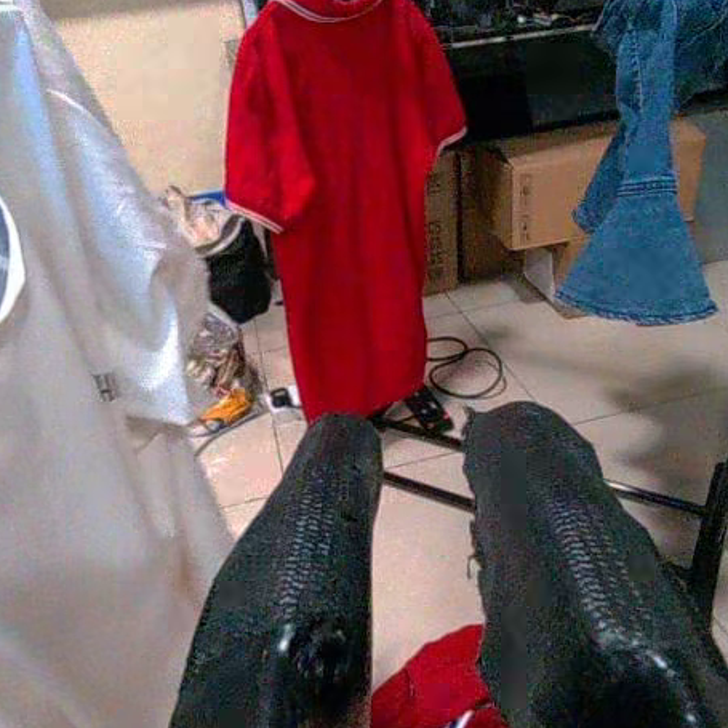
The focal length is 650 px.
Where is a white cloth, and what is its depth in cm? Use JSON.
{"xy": [47, 543], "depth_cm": 30.4}
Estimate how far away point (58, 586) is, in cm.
31.2
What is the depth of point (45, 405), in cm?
29.6
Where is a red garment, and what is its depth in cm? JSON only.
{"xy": [346, 108], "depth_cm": 88.0}
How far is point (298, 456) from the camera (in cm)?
8.4
